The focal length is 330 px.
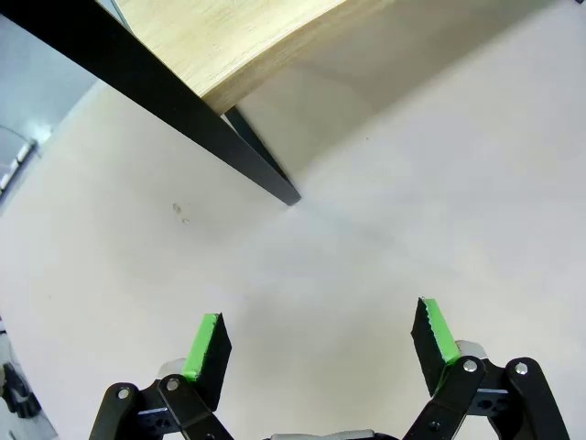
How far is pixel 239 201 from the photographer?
9.93 inches

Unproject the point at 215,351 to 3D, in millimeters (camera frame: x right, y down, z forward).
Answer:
(-29, 47, 116)

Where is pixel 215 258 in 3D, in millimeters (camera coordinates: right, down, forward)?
(-60, 26, 251)

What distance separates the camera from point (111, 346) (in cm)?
26.0

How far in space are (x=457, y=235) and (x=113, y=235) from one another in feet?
0.937

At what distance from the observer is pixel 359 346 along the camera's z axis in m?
0.227

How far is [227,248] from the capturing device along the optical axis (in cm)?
25.0

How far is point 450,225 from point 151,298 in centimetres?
24.5

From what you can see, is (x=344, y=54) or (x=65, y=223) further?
(x=65, y=223)

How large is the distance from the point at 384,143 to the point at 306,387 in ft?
0.633

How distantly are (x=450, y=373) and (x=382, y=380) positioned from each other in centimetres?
15.8

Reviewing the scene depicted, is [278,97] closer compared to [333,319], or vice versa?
[333,319]

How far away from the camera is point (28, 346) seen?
0.917 ft

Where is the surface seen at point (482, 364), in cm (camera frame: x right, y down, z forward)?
(5.7, 4.2, 8.2)

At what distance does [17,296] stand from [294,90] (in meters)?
0.381

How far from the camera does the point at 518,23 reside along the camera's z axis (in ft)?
0.748

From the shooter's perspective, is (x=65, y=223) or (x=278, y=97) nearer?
(x=278, y=97)

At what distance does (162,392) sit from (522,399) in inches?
4.06

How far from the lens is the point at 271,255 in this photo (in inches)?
9.60

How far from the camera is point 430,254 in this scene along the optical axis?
0.739 feet

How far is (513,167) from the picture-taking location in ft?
0.722
